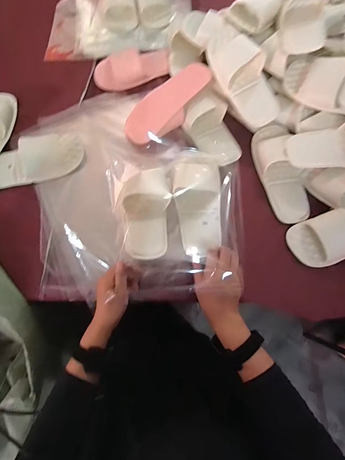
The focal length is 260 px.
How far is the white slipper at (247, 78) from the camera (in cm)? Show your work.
Edge pixels: (218, 29), (269, 123)
Actual size across the line of sight ≈ 24.0 cm
Apparent size = √((269 − 218)² + (123 − 29)²) = 107 px
Distance = focal length × actual size / apparent size = 260 × 24.0 / 107 = 58.3 cm
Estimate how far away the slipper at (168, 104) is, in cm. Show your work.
Edge pixels: (125, 136), (212, 76)
Actual size across the line of sight ≈ 24.4 cm
Apparent size = √((212 − 125)² + (136 − 76)²) = 106 px
Distance = focal length × actual size / apparent size = 260 × 24.4 / 106 = 59.8 cm
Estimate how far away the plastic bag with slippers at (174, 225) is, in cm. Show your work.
Edge pixels: (181, 153), (181, 291)
Actual size across the line of sight ≈ 27.3 cm
Apparent size = 291 − 153 = 138 px
Distance = focal length × actual size / apparent size = 260 × 27.3 / 138 = 51.4 cm
